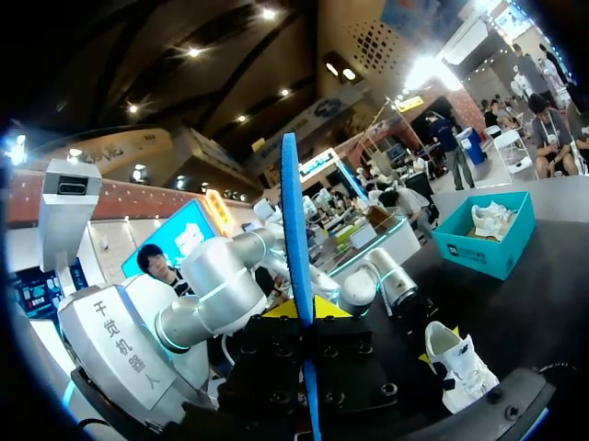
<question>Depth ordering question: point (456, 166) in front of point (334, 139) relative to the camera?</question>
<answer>yes</answer>
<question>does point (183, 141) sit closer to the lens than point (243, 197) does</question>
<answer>yes</answer>
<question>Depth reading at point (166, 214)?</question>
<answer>3.1 m</answer>
